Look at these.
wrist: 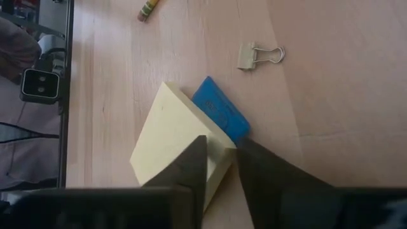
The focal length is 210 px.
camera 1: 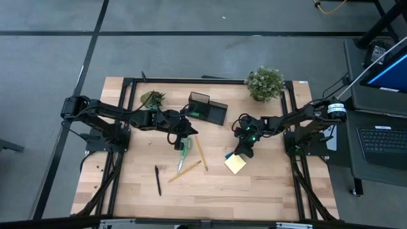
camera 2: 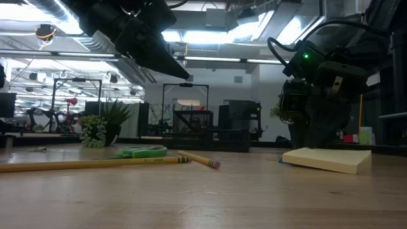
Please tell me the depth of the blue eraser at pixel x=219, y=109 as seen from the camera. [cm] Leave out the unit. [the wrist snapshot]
12.2

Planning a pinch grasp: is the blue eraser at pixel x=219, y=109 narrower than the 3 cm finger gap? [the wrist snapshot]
Yes.

